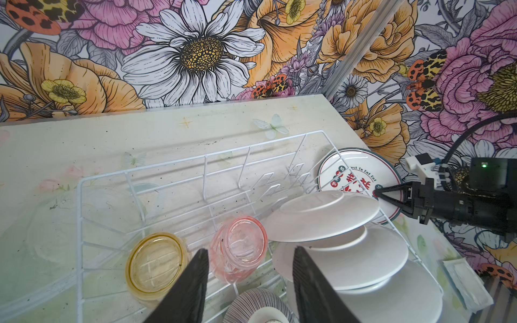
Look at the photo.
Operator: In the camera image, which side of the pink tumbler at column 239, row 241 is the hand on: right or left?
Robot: Right
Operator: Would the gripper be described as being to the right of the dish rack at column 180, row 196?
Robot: Yes
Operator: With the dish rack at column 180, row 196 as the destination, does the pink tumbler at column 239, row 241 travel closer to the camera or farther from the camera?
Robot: Farther
